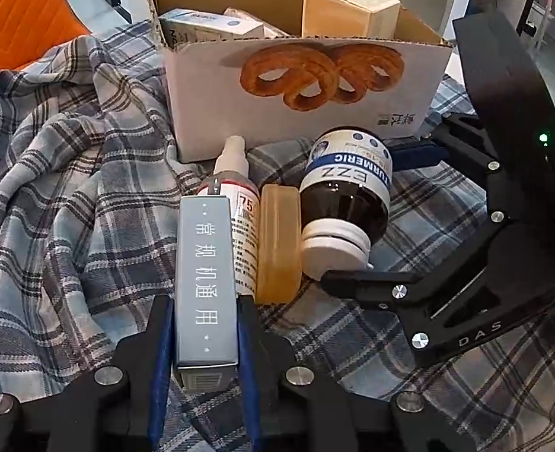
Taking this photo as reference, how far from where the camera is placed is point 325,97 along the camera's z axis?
236 mm

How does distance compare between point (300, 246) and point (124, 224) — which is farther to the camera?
point (124, 224)

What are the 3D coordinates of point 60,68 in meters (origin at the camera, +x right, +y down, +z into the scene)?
(-0.194, -0.147, 0.268)

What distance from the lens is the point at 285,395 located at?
77 millimetres

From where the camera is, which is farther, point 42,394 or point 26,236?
point 26,236

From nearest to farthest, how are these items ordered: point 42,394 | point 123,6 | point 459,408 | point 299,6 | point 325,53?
1. point 42,394
2. point 459,408
3. point 325,53
4. point 299,6
5. point 123,6

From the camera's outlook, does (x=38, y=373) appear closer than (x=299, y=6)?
Yes

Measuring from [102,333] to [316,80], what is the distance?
0.195 meters

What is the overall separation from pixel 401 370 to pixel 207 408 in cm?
10.6

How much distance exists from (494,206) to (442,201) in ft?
0.330

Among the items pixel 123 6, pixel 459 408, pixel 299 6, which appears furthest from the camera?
pixel 123 6

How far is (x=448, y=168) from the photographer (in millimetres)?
285

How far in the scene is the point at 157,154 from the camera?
247mm

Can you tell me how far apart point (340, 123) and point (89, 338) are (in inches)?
8.60

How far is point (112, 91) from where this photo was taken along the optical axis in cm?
25.7

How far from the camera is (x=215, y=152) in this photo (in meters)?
0.248

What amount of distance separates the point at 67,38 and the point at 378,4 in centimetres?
92.3

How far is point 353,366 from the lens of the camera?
182 mm

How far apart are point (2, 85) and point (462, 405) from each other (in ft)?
1.412

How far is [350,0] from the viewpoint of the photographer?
0.223m

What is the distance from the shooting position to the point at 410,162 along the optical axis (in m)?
0.229

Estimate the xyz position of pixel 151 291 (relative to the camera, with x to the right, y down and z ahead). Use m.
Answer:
(-0.069, 0.037, 0.192)

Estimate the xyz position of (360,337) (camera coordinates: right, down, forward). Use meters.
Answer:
(0.047, 0.060, 0.190)
